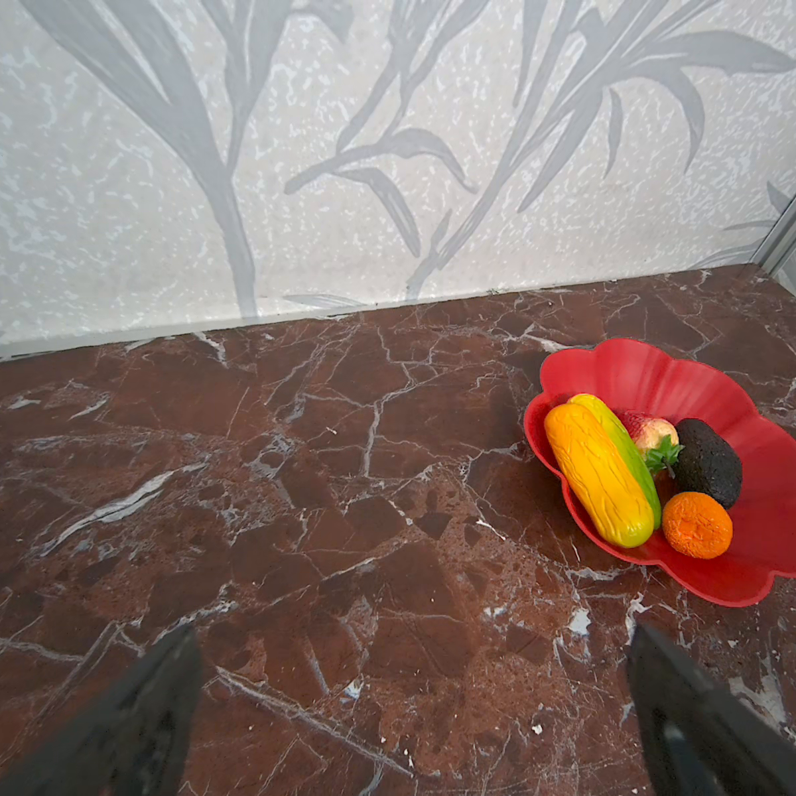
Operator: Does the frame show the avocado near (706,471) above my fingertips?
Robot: Yes.
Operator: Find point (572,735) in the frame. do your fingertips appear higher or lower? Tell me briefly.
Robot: In the frame, the fingertips appear higher than point (572,735).
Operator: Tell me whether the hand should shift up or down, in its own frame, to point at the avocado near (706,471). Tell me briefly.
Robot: Go down.
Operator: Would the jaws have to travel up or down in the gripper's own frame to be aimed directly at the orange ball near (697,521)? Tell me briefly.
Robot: Move down.
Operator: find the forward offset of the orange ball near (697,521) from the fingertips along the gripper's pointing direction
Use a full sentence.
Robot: In the pointing direction, the distance still to close between the jaws and the orange ball near (697,521) is 0.214m.
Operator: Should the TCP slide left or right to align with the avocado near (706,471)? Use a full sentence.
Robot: The side of the gripper that the avocado near (706,471) is on is the right.
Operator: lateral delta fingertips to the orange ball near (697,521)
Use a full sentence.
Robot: The lateral shift required before the jaws line up with the orange ball near (697,521) is 0.231m right.
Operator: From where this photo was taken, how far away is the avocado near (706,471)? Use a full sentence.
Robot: As far as I can tell, the avocado near (706,471) is 0.386m from the camera.
